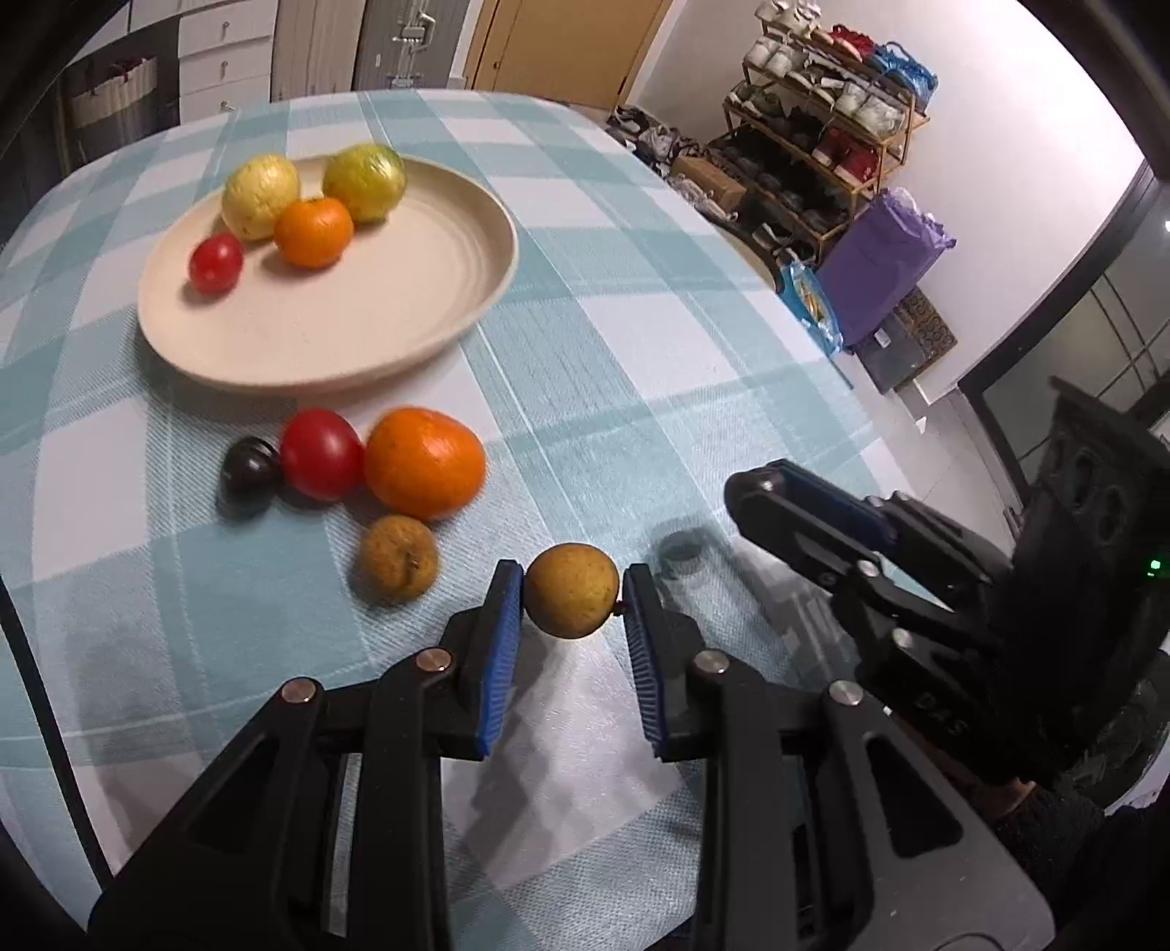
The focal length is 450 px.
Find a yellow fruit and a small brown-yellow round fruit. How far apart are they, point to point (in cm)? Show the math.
Yellow fruit: pixel (260, 196), depth ~ 15.6 cm
Small brown-yellow round fruit: pixel (572, 600), depth ~ 10.9 cm
Offset in the image plane ~ 22.9 cm
Depth offset = 15.6 - 10.9 = 4.7 cm
Straight-line distance = sqrt(offset in the image plane**2 + depth offset**2) = sqrt(22.9**2 + 4.7**2) = 23.4 cm
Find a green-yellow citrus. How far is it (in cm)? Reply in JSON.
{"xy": [366, 181], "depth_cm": 18.1}
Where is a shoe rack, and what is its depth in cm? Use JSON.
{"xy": [820, 140], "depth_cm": 109.5}
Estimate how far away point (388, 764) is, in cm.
4.9
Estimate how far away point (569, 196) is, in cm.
30.6
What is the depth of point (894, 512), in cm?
14.5
